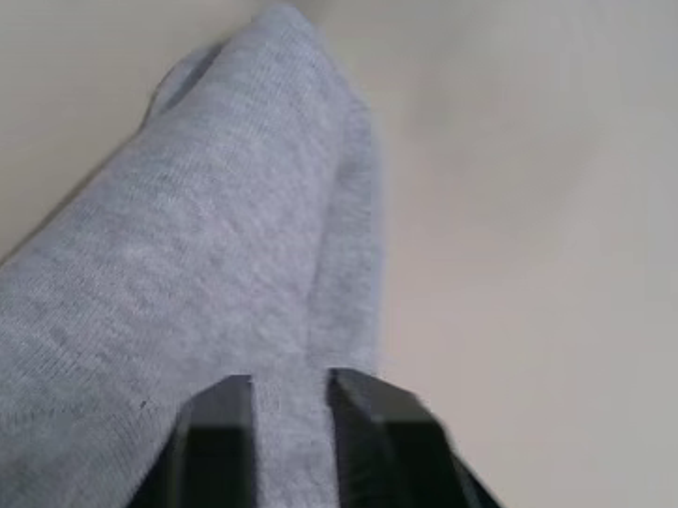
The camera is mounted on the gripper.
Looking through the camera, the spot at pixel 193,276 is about 15.6 centimeters away.
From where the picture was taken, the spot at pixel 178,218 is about 15.8 centimeters away.
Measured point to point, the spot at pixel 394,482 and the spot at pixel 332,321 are 11.2 centimeters apart.
